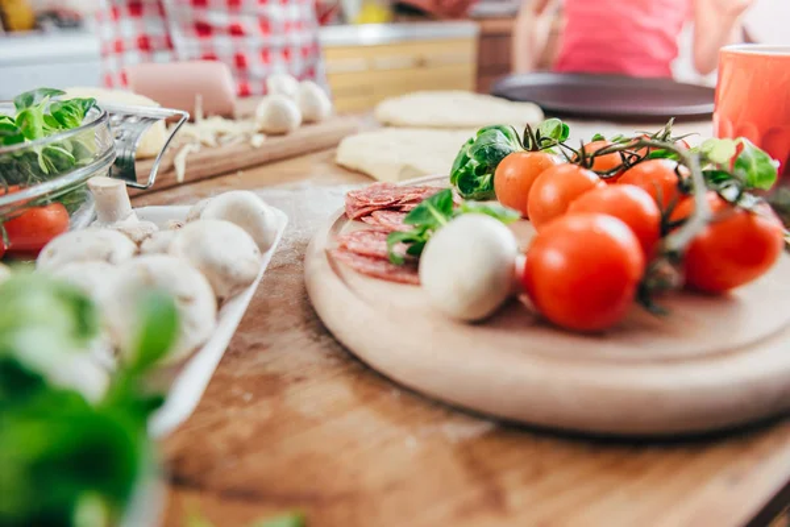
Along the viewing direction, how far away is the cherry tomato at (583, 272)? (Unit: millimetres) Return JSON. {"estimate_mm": 378}
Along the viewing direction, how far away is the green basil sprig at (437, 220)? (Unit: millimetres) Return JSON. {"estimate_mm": 441}
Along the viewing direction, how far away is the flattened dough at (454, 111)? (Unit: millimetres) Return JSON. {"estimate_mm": 946}
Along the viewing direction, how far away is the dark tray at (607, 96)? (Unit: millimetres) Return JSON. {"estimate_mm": 975}
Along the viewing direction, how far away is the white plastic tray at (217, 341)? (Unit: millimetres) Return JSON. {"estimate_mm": 388}
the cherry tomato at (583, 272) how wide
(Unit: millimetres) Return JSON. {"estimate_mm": 59}
